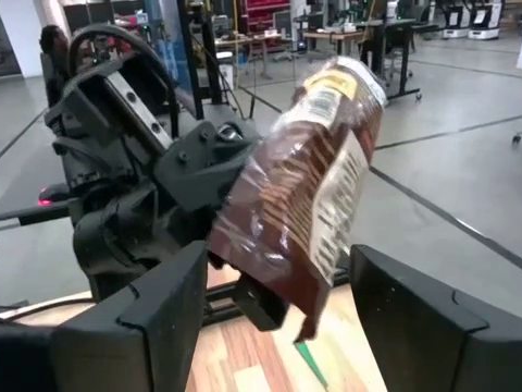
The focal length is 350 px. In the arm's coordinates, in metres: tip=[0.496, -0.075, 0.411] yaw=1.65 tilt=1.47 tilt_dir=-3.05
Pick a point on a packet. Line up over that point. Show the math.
Packet: pixel (312, 196)
Going straight down, the gripper lands at: (281, 268)
Error right in the image ≈ 0.013 m
Error up in the image ≈ 0.021 m
Image right, in the arm's axes = (cos(yaw), sin(yaw)) = (cos(1.65), sin(1.65)) = (-0.079, 0.997)
Image up, in the arm's axes = (-sin(yaw), cos(yaw)) = (-0.997, -0.079)
Move = error right × image right + error up × image up = 0.013 × (-0.079, 0.997) + 0.021 × (-0.997, -0.079) = (-0.022, 0.011) m
New position = tip + move = (0.496, -0.075) + (-0.022, 0.011) = (0.474, -0.064) m
Distance to move = √((-0.022)² + 0.011²) = 0.025 m
Lined up already (within 0.02 m)? 0.025 ≥ 0.02, so no
